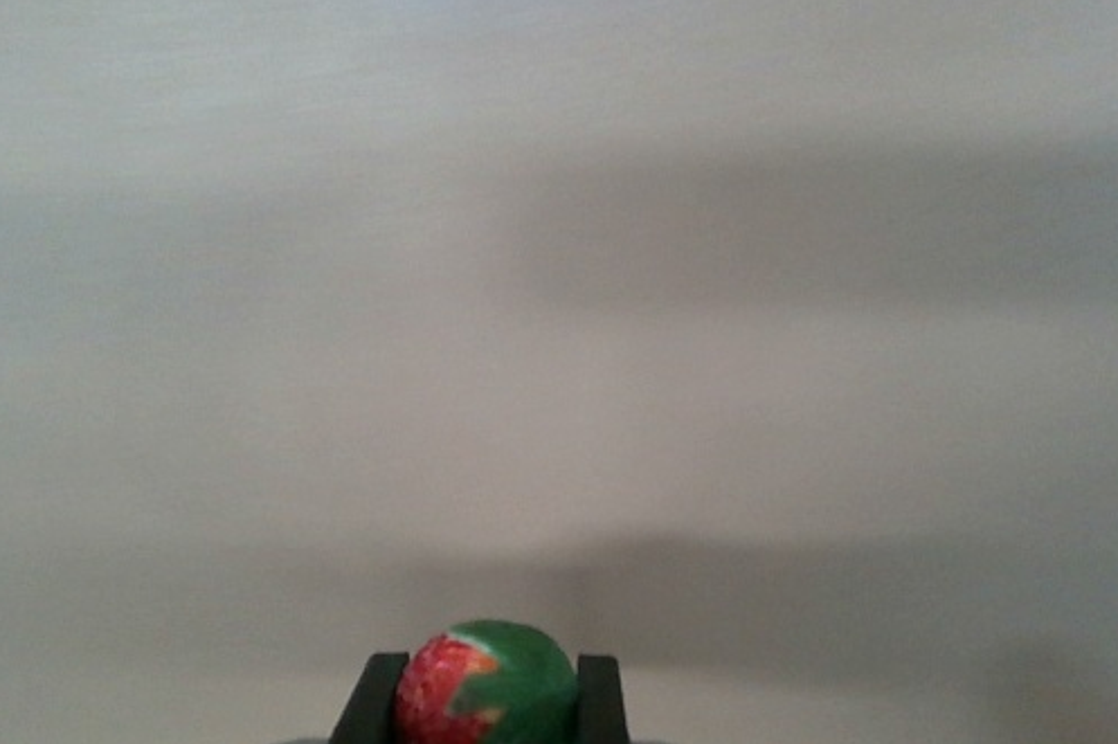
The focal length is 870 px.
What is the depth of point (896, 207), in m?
0.166
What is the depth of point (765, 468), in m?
0.185
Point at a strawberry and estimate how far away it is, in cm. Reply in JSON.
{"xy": [487, 695], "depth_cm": 12.9}
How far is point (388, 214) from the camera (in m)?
0.179
